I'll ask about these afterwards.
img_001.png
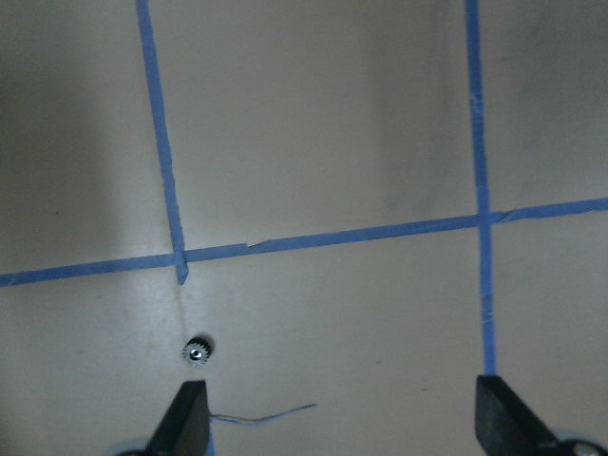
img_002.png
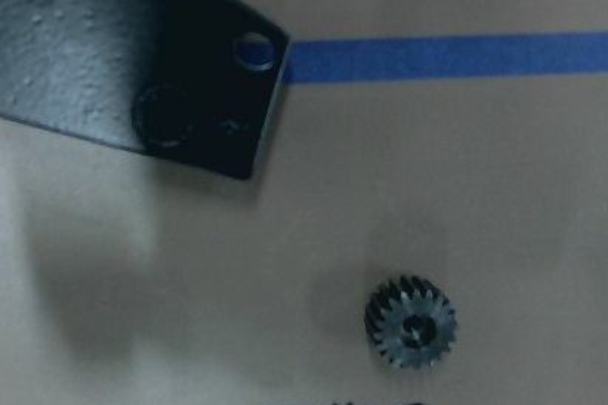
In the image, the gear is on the right.
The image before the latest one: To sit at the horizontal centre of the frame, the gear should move right.
